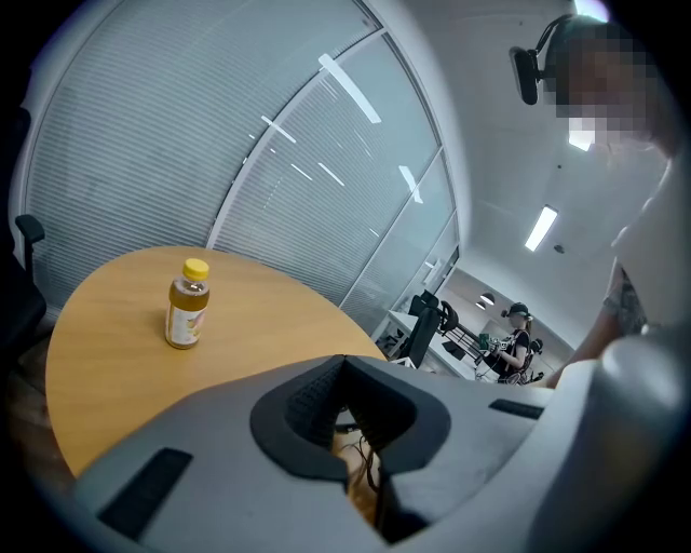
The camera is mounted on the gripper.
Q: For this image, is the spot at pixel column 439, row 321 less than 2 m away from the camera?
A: yep
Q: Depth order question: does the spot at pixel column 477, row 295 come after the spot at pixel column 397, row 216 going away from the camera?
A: yep
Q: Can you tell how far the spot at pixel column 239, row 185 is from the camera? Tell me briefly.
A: The depth is 0.58 m.
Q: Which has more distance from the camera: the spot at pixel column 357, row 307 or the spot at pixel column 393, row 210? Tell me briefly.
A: The spot at pixel column 357, row 307 is further.
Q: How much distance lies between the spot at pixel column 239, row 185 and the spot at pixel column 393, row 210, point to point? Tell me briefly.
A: Roughly 1.10 m in a straight line.
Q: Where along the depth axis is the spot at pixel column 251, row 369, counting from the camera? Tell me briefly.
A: Close to 0.29 m.
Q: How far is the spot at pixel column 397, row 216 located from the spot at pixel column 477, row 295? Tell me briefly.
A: About 3.75 m apart.
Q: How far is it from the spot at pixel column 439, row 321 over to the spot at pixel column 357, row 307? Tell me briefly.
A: About 0.91 m apart.
